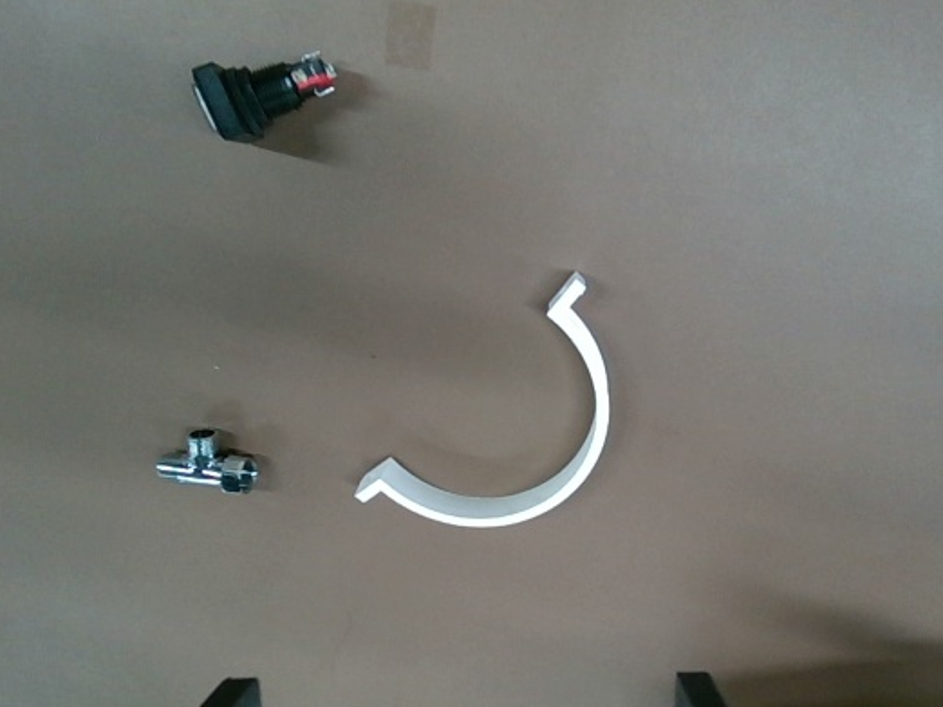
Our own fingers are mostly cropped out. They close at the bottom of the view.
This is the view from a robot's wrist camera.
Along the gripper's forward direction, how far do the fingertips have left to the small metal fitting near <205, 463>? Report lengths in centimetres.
28.2cm
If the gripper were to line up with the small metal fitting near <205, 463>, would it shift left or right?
left
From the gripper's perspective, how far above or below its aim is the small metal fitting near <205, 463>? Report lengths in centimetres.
up 1.3cm
